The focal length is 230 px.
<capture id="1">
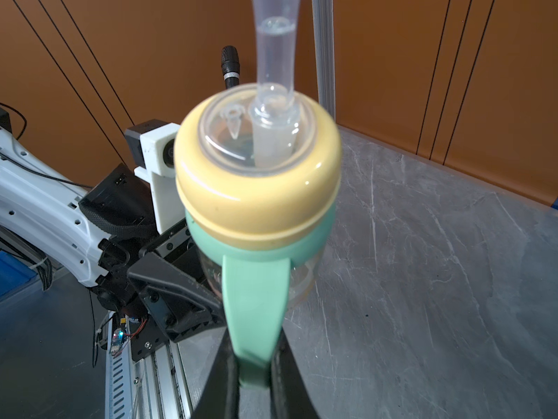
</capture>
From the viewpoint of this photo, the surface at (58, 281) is 60 cm away.
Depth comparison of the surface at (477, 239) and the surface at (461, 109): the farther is the surface at (461, 109).
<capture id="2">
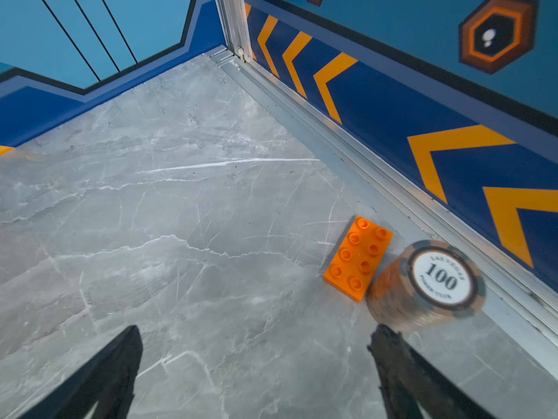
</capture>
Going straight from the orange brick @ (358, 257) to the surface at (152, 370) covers 19 cm.
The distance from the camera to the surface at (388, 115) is 27 cm.
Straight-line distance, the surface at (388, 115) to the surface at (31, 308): 42 cm.
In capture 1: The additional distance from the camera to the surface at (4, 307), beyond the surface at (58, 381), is 15 cm.
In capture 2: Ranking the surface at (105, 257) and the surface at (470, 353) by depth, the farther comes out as the surface at (105, 257).
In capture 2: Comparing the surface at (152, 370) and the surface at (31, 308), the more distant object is the surface at (31, 308).
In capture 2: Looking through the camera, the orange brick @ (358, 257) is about 21 cm away.
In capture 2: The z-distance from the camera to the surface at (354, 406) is 17 cm.
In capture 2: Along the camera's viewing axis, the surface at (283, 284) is 21 cm out.
